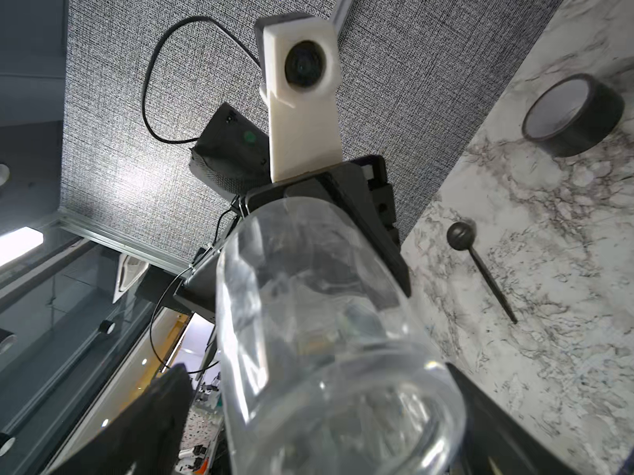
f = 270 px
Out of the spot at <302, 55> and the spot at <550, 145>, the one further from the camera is the spot at <550, 145>.
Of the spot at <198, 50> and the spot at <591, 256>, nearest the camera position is the spot at <591, 256>.
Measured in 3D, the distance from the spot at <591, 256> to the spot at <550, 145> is 15.7 centimetres.
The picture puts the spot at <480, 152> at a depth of 57.2 centimetres.
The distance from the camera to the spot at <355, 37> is 59.5 centimetres.
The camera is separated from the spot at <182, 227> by 79.0 centimetres.
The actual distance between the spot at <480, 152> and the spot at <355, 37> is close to 36.7 centimetres.
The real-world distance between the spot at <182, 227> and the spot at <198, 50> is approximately 44.4 centimetres.
